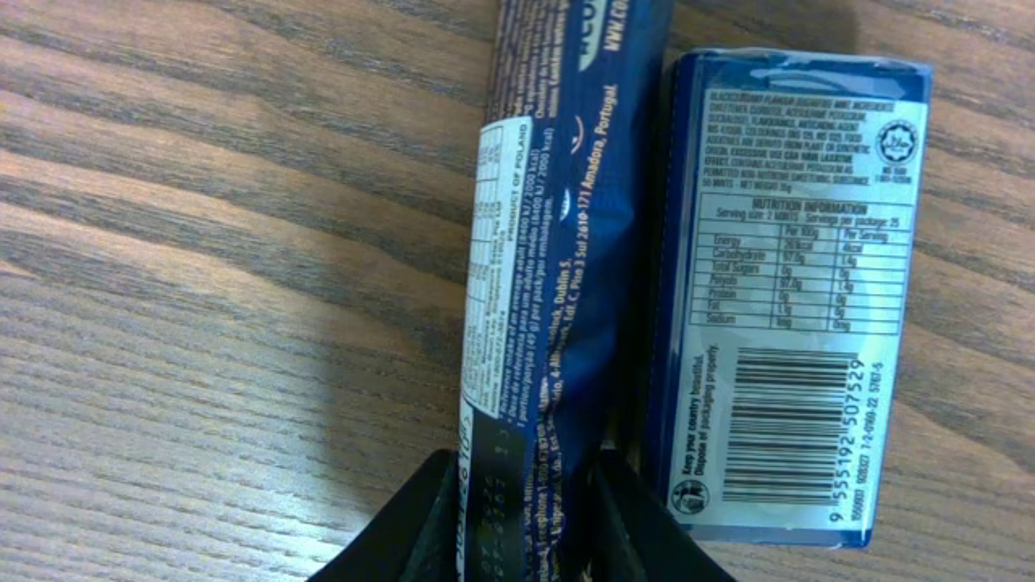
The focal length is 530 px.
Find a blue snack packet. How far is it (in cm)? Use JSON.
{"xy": [576, 63], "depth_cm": 7.1}
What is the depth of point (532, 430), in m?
0.074
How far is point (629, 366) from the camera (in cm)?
8.7
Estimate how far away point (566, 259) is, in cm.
7.3
